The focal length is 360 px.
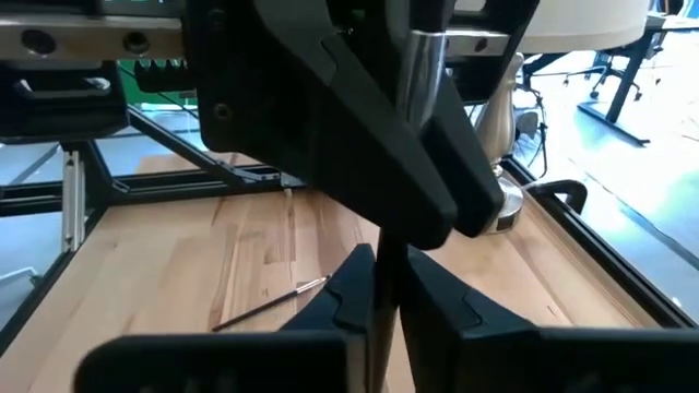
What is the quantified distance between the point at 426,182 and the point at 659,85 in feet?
15.901

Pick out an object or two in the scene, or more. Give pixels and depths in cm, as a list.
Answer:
- silver ferrule (425, 55): 6.8 cm
- thin dark handle (384, 271): 9.1 cm

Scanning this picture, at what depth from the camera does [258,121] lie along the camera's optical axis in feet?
0.331

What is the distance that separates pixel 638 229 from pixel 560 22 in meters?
2.127

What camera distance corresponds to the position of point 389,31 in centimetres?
8.5

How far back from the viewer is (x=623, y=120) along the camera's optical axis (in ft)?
10.104

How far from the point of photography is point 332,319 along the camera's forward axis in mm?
62

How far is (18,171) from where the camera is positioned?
8.728 feet

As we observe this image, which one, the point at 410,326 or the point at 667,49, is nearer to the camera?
the point at 410,326

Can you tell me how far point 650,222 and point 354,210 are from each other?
2.493 meters

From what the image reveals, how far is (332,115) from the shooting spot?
0.074 meters

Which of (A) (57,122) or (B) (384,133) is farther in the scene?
(A) (57,122)

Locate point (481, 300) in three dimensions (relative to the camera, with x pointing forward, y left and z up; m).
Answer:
(0.071, -0.025, -0.021)

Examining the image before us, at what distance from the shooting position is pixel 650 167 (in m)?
2.463

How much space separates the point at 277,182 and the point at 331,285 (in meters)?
0.576

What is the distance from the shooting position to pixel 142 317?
0.418 m

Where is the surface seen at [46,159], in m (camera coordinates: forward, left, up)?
(2.823, 2.493, 0.303)

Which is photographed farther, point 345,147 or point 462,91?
point 462,91
